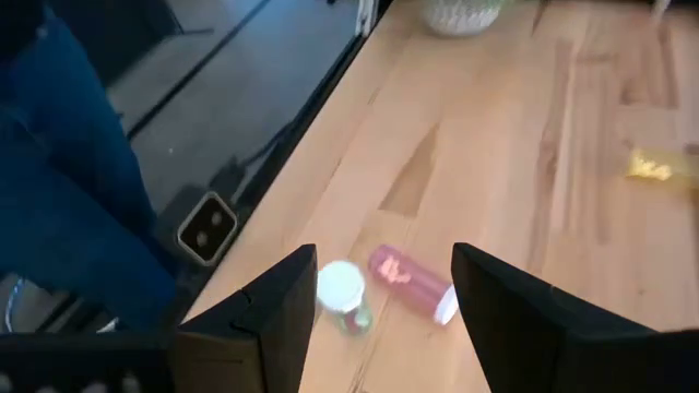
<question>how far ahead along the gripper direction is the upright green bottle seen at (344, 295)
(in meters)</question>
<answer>0.060 m ahead.</answer>
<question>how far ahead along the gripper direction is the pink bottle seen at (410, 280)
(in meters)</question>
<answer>0.110 m ahead.</answer>
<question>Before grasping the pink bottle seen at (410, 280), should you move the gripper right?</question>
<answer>yes</answer>
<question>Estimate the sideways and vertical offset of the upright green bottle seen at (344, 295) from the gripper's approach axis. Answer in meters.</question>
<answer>To center the upright green bottle seen at (344, 295) on the tool axis, the gripper moves 0.017 m left and 0.058 m down.</answer>
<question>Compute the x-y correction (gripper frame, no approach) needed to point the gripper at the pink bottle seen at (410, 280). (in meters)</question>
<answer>The sideways and vertical offset from the gripper's axis to the pink bottle seen at (410, 280) is 0.025 m right and 0.082 m down.</answer>
